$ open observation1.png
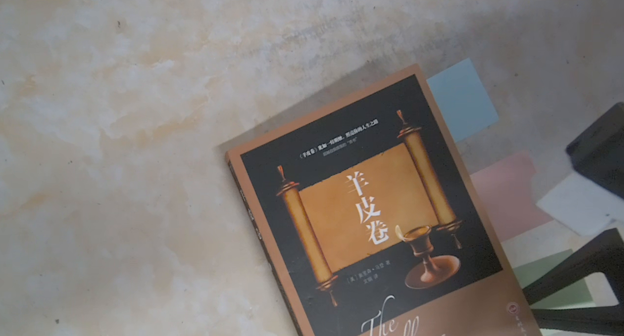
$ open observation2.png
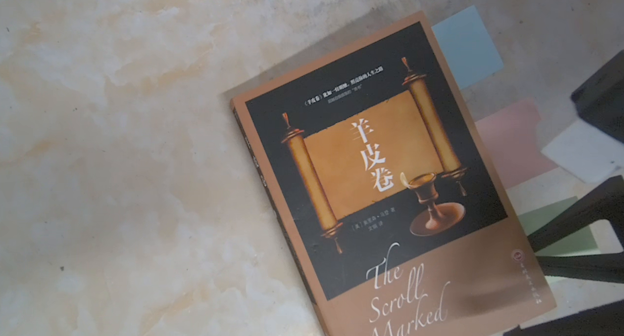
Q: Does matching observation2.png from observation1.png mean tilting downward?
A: Yes
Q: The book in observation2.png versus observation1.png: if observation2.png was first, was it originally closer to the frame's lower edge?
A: No
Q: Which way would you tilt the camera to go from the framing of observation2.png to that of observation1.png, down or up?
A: Up
